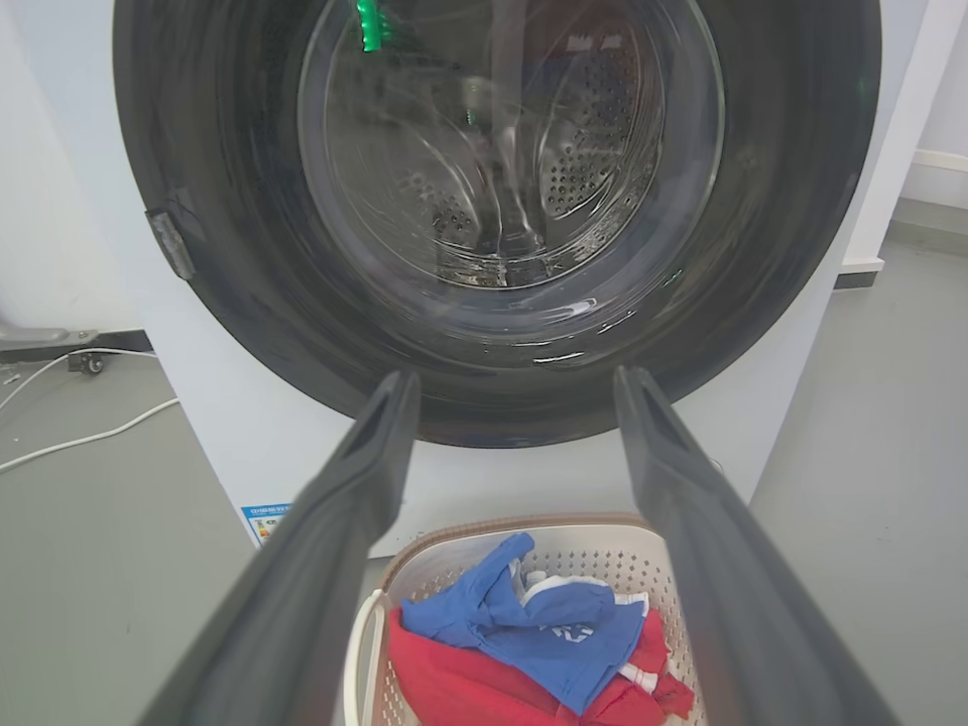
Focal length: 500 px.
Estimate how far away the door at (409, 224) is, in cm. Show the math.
Actual span ≈ 47.7 cm
Edges: (151, 224), (836, 224)
Span in pixels = 836 - 151 = 685 px
Distance from the camera = focal length * actual span / span in pixels = 500 * 47.7 / 685 = 34.8 cm
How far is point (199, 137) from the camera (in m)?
0.304
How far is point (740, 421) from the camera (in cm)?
55.0
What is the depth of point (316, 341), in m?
0.382
